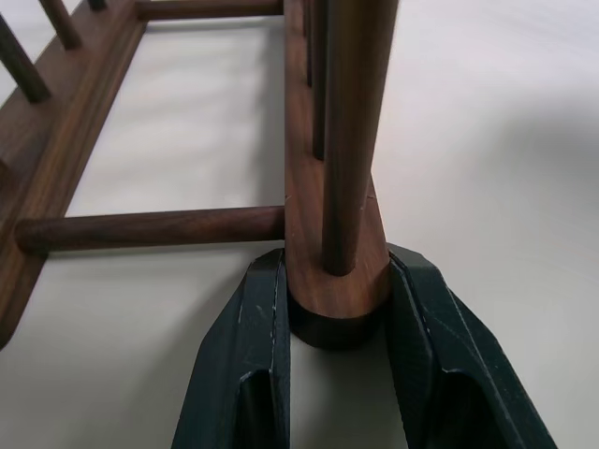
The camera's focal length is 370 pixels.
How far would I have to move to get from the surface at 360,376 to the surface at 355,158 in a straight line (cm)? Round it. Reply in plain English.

About 5 centimeters, straight-line.

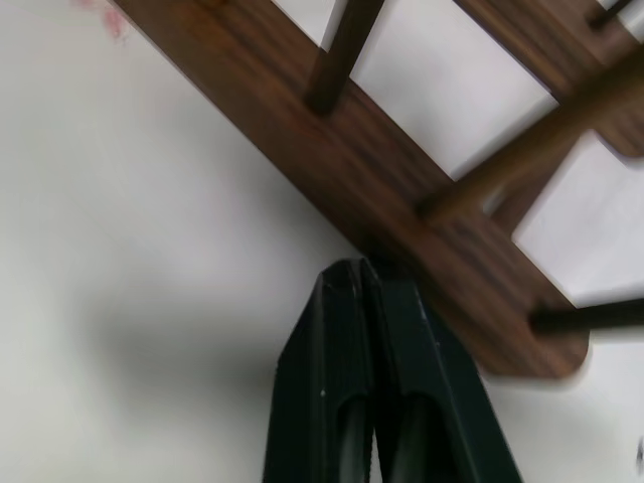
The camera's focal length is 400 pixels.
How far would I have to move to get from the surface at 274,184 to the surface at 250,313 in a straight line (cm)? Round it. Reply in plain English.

About 3 centimeters, straight-line.

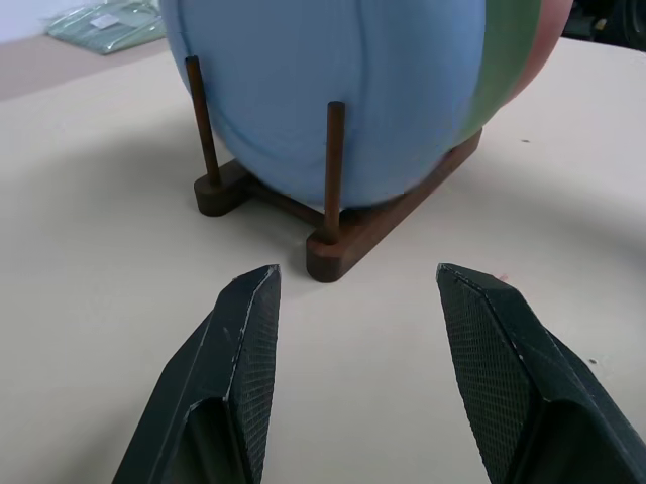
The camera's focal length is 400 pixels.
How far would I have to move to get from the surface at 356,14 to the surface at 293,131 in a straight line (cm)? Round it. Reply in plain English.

About 7 centimeters, straight-line.

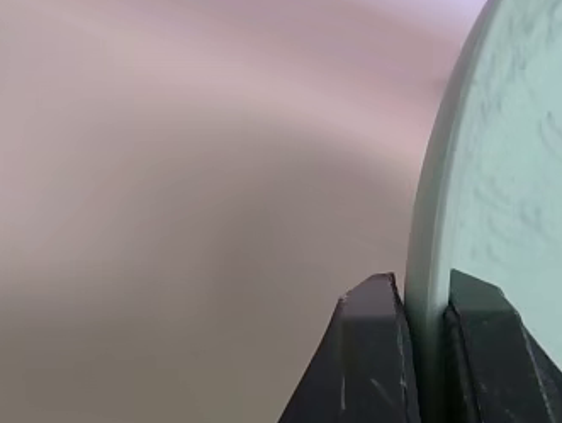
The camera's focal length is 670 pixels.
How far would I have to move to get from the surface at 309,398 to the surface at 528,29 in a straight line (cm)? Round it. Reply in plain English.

About 9 centimeters, straight-line.

